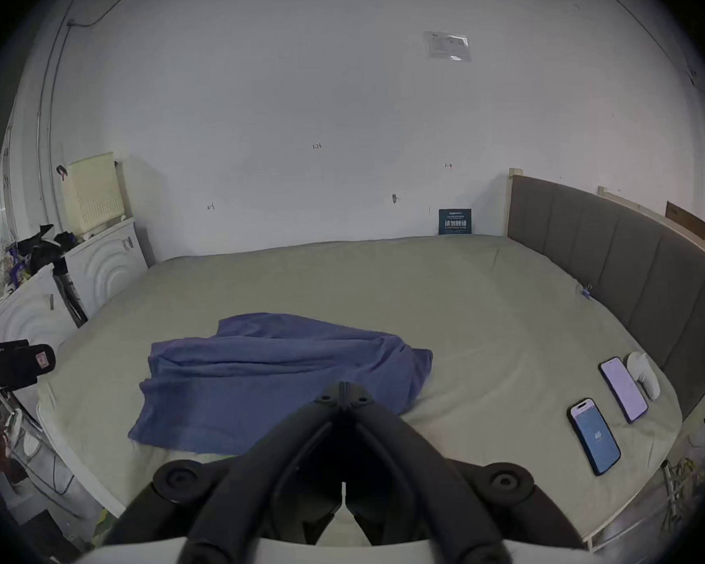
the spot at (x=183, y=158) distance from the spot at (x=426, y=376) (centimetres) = 149.2
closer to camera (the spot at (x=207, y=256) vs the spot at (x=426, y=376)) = spot at (x=426, y=376)
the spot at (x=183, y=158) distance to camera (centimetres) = 96.9
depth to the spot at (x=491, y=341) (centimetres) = 43.8
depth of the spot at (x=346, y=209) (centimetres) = 109.4
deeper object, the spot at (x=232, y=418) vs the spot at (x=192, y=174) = spot at (x=192, y=174)
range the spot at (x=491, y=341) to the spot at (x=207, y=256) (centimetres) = 136.5
